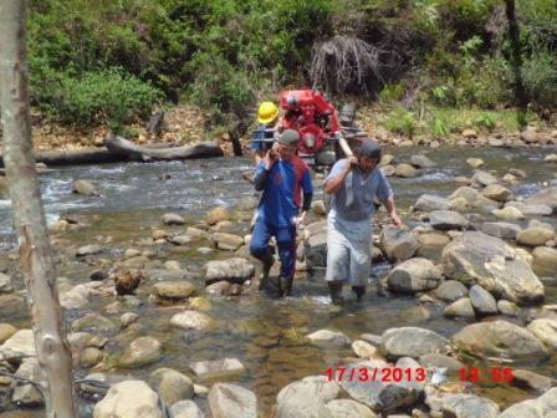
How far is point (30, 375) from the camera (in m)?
4.168
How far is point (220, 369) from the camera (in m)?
4.738
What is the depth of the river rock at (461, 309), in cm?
572.7
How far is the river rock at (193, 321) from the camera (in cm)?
557.4
